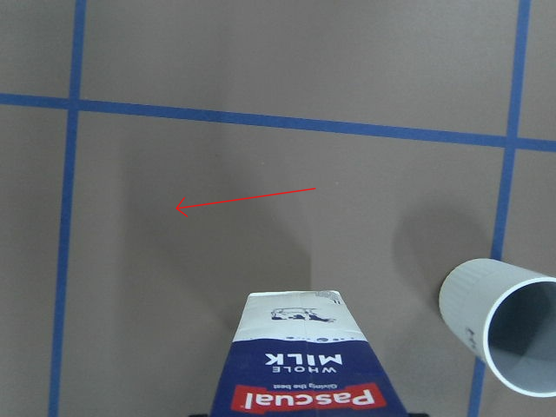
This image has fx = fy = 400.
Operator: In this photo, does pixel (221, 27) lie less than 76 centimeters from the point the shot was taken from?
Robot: yes
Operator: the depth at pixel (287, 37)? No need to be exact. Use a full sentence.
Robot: From where the picture was taken, pixel (287, 37) is about 36 centimeters away.
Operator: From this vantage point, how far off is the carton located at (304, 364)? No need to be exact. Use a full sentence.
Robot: From the viewpoint of this photo, the carton located at (304, 364) is 19 centimeters away.
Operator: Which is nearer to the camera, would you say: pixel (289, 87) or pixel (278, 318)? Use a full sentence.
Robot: Comparing how far pixel (289, 87) and pixel (278, 318) are from the camera, the nearer is pixel (278, 318).
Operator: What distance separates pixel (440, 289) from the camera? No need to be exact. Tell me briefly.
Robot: The image puts pixel (440, 289) at a depth of 37 centimeters.
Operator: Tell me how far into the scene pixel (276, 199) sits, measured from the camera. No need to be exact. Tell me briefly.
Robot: The distance between the lens and pixel (276, 199) is 37 centimeters.
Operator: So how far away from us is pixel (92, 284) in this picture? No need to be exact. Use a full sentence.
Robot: Seen from the camera, pixel (92, 284) lies at a depth of 38 centimeters.
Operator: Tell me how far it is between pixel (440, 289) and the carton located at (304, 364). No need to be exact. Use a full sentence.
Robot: A straight line from pixel (440, 289) to the carton located at (304, 364) would be 22 centimeters long.
